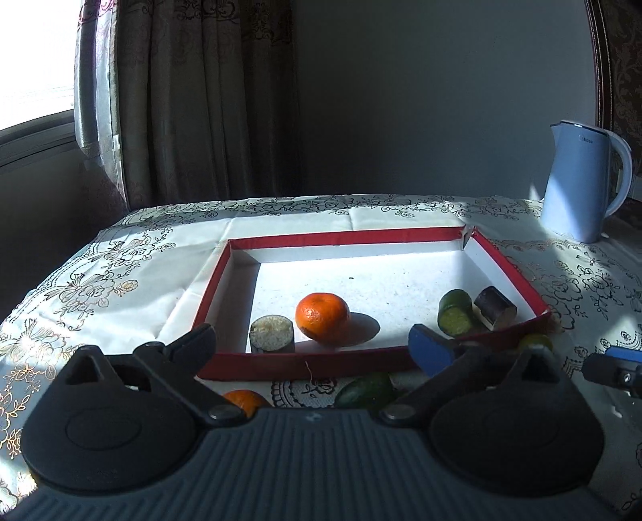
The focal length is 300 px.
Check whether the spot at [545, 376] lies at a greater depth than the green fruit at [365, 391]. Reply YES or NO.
NO
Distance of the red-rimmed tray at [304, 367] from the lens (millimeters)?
201 mm or so.
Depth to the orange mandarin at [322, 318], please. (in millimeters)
The orange mandarin at [322, 318] sits about 233 mm away.
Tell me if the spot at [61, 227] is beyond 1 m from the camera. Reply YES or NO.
NO
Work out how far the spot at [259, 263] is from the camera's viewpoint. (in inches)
14.5 in.
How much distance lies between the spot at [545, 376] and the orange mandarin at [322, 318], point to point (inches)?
About 7.0 in.
